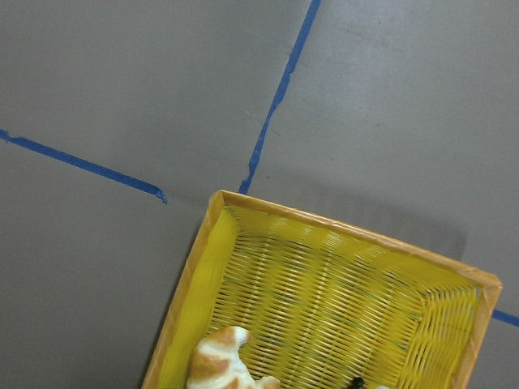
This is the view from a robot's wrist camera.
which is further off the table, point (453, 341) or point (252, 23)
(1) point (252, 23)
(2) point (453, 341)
2
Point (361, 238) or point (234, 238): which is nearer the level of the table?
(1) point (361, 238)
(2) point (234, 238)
2
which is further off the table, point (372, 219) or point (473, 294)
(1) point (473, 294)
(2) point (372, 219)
1
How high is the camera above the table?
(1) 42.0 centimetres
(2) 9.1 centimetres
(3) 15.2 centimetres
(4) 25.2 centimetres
1
